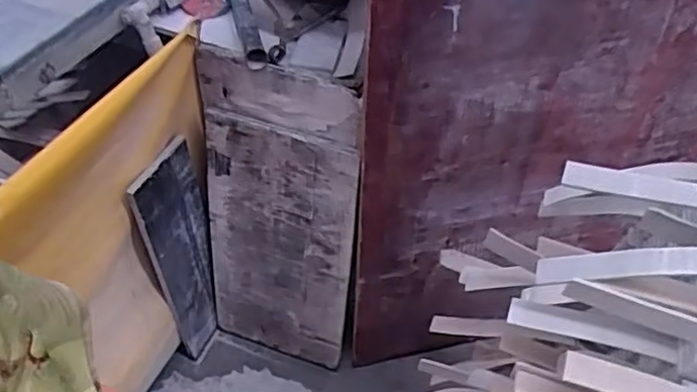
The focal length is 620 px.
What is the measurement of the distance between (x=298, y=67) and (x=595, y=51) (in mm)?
512

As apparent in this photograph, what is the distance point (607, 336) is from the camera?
2.422 ft

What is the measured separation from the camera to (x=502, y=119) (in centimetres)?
110.7

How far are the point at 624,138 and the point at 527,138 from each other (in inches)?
8.75

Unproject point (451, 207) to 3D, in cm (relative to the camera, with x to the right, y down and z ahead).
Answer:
(20.0, 2.3, 120.9)

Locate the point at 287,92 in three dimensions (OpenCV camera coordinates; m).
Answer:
(-0.107, -0.181, 1.086)

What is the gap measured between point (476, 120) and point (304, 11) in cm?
38.8

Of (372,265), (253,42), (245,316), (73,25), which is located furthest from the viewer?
(245,316)

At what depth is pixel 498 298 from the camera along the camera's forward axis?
51.52 inches

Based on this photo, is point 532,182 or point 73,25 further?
point 532,182

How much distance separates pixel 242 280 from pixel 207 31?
54.4cm

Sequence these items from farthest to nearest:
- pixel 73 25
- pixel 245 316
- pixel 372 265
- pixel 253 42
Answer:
pixel 245 316 > pixel 372 265 > pixel 253 42 > pixel 73 25

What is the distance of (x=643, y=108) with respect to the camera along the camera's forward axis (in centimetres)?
118.5

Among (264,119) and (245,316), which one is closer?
(264,119)

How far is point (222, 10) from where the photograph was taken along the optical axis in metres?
1.13

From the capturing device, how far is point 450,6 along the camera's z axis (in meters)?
0.95

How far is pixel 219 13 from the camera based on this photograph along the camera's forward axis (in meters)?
1.13

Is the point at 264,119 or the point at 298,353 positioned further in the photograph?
the point at 298,353

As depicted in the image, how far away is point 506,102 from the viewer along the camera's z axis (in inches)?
42.56

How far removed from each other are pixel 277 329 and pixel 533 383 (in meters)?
0.77

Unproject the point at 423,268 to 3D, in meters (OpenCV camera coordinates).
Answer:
(0.158, 0.151, 1.301)

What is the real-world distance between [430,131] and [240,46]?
36.8 centimetres

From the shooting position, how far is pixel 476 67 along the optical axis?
1.03 meters
